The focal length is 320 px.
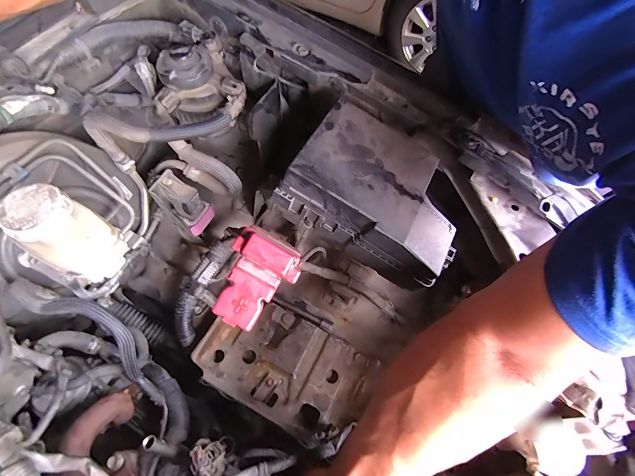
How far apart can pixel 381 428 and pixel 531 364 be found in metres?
0.147

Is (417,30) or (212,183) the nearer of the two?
(212,183)

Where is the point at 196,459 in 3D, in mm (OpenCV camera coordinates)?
(-130, 239, 347)

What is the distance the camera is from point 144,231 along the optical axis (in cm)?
50.2

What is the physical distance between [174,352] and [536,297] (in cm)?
59.0

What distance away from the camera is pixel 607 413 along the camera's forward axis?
0.300 m

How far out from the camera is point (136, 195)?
0.494 metres

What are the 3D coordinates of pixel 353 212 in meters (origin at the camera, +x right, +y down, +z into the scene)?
(0.041, -0.029, 0.363)

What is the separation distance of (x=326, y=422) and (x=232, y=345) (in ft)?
0.610

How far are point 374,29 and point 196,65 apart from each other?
1999mm

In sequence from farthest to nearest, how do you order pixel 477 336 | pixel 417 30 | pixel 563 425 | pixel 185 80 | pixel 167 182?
pixel 417 30 → pixel 167 182 → pixel 185 80 → pixel 563 425 → pixel 477 336

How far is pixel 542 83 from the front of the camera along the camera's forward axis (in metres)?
0.215

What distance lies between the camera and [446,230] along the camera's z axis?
390 mm

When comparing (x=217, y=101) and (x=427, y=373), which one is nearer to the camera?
(x=427, y=373)

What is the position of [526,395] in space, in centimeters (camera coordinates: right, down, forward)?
(16.8, 12.6, 25.8)

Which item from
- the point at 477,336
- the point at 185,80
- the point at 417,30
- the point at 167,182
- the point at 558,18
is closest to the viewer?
the point at 558,18

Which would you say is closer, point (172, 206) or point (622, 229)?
point (622, 229)

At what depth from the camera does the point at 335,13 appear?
216.8 cm

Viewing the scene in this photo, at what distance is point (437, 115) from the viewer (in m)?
0.404

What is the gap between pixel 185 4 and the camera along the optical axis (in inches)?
17.47

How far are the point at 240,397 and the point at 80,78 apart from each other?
0.502m

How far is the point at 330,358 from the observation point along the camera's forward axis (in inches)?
20.27

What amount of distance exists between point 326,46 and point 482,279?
0.398 m
